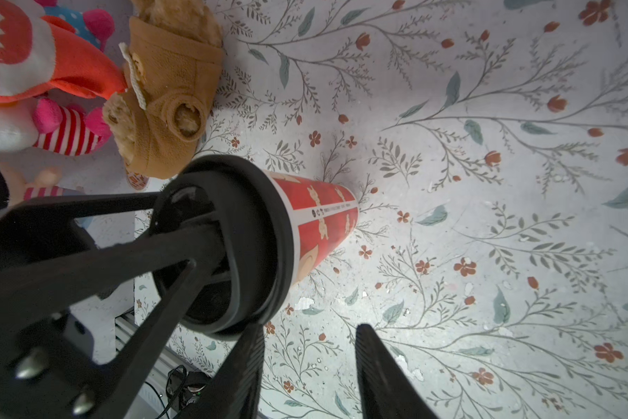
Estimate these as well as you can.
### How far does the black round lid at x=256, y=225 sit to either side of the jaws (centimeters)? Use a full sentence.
Measured sideways from the fingers, the position of the black round lid at x=256, y=225 is 2.5 cm left.

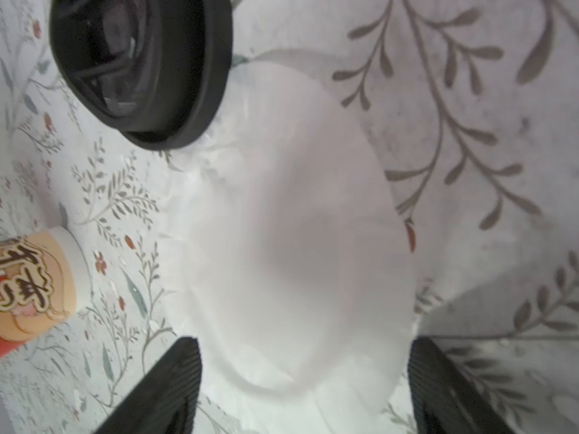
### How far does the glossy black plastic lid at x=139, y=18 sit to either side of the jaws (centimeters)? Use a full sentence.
Measured sideways from the fingers, the position of the glossy black plastic lid at x=139, y=18 is 5.8 cm left.

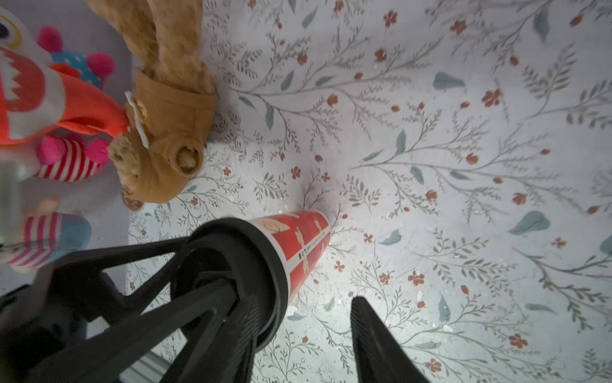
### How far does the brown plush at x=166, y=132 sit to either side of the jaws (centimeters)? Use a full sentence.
Measured sideways from the fingers, the position of the brown plush at x=166, y=132 is 19.9 cm left.

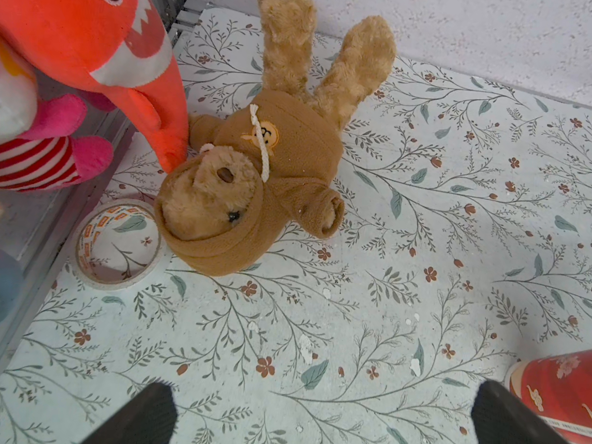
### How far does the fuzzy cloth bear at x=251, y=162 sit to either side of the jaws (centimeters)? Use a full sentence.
Measured sideways from the fingers, the position of the fuzzy cloth bear at x=251, y=162 is 7.3 cm left.

